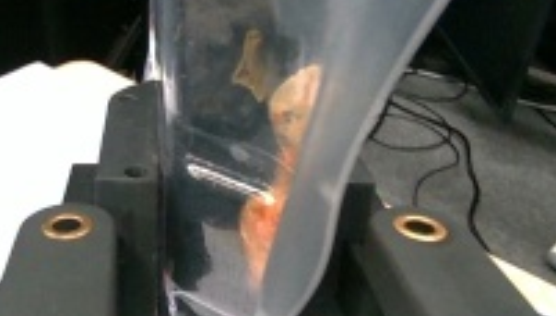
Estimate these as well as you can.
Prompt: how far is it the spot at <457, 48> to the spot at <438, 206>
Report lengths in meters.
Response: About 0.504 m, straight-line.

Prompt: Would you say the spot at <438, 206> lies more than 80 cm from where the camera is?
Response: Yes

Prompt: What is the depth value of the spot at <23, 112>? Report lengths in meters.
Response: Around 0.490 m.

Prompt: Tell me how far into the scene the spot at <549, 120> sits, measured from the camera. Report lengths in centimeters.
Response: Somewhere near 180.8 cm.

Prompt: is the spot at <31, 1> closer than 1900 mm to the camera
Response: Yes

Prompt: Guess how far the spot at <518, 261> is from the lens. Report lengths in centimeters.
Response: 135.6 cm, roughly.

